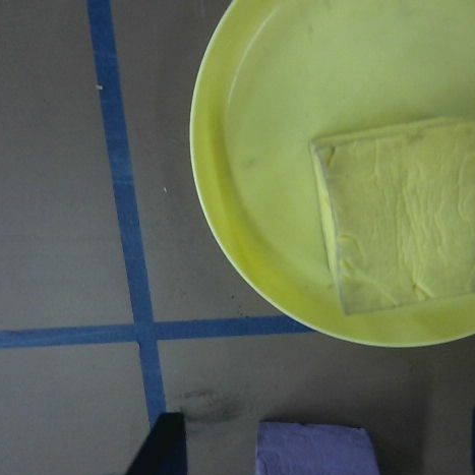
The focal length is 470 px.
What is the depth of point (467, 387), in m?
0.247
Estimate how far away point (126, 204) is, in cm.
22.3
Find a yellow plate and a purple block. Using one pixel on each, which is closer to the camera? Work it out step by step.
Yellow plate: at (295, 71), depth ≈ 20.6 cm
Purple block: at (298, 455), depth ≈ 22.8 cm
Comparison: 20.6 < 22.8
Answer: yellow plate
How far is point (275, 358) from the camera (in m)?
0.243
